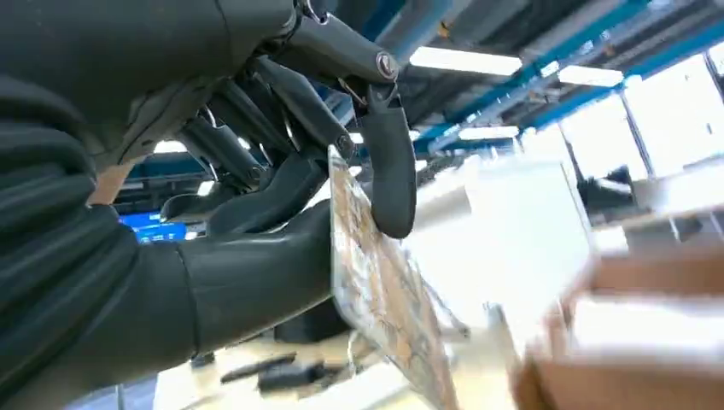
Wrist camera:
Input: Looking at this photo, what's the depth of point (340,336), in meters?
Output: 0.944 meters
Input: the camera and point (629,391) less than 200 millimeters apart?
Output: yes
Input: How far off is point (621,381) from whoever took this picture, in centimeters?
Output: 14.7 centimeters
